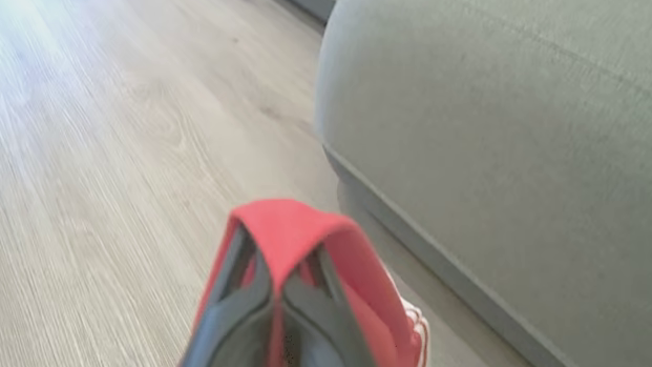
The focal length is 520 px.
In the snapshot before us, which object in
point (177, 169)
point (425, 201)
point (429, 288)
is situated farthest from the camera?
point (177, 169)

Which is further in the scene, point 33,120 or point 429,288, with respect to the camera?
point 33,120

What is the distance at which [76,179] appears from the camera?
0.713 metres

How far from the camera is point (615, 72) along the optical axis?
360 millimetres

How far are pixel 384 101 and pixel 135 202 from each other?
0.384 metres

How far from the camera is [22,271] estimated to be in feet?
1.965

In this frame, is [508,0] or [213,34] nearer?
[508,0]

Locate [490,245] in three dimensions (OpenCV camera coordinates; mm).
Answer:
(142, 53, 460)

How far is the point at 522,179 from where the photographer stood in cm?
41.0

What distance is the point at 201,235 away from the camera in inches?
25.95

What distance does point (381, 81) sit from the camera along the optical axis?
1.633ft

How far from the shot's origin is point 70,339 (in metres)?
0.546

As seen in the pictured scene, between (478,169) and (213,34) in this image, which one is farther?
(213,34)

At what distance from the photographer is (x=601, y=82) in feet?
1.185

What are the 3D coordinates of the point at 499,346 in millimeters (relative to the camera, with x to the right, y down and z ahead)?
(189, 179, 586)

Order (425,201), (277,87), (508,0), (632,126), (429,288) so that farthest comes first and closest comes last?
(277,87)
(429,288)
(425,201)
(508,0)
(632,126)

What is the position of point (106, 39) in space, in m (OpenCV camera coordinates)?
(-0.441, -0.289, 0.985)

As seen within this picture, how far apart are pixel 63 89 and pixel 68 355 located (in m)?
0.512

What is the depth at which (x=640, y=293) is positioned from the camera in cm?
36.6

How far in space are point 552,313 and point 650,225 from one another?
12.0cm

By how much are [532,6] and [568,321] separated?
9.83 inches

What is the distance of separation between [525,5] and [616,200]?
16.4 cm

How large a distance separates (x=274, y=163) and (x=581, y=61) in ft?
1.558
